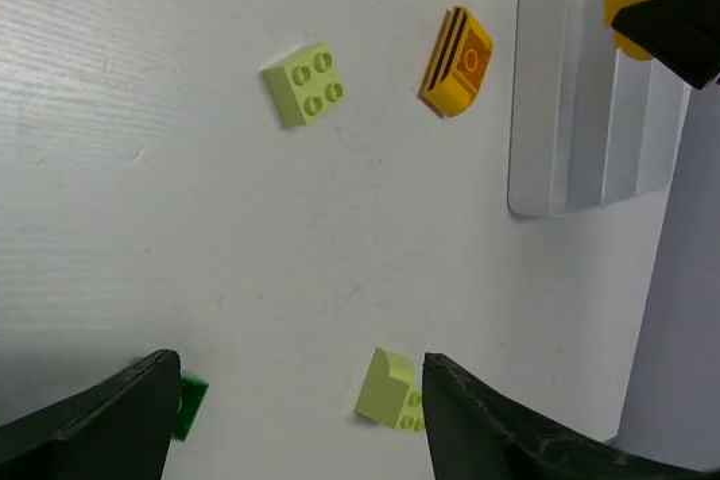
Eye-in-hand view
Operator: the pale lego less than 30 cm from the end effector fingertips
Answer yes or no.
Robot: yes
